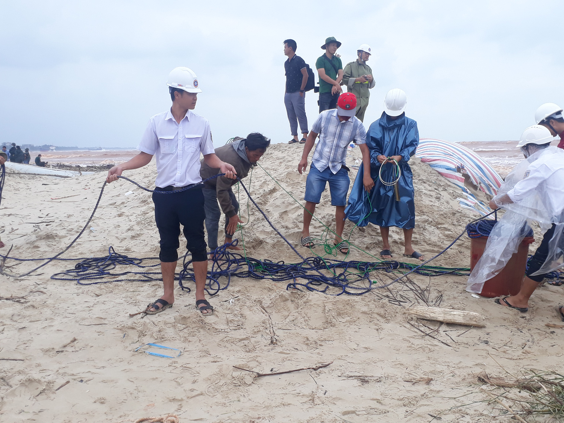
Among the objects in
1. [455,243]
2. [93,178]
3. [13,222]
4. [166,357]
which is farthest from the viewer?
[93,178]

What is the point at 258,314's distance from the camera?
129 inches

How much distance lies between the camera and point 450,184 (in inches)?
276

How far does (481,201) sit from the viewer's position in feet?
22.6

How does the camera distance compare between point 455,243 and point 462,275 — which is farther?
point 455,243

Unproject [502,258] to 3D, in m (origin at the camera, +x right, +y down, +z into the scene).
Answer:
(1.77, 0.38, 3.43)

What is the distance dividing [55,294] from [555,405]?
3628mm

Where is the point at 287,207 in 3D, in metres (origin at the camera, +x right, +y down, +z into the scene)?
(0.08, -0.06, 5.94)

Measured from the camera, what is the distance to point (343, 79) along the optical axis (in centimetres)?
673

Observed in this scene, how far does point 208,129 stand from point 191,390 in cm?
179

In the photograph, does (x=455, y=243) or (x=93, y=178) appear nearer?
(x=455, y=243)

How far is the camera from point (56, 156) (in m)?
38.0

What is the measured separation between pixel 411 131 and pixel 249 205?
2.58 metres

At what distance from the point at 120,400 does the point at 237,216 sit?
227 centimetres

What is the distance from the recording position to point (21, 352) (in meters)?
2.65

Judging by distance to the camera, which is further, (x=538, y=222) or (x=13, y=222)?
(x=13, y=222)

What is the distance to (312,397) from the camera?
2.21m

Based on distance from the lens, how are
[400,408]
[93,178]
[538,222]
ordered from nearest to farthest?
[400,408] → [538,222] → [93,178]

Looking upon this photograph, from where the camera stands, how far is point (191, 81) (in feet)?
9.67

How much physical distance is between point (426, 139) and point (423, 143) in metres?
0.22

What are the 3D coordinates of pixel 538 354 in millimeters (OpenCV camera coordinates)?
(1643, 911, 2730)

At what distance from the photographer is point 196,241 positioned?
3.14 meters

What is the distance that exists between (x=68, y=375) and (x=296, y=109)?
209 inches
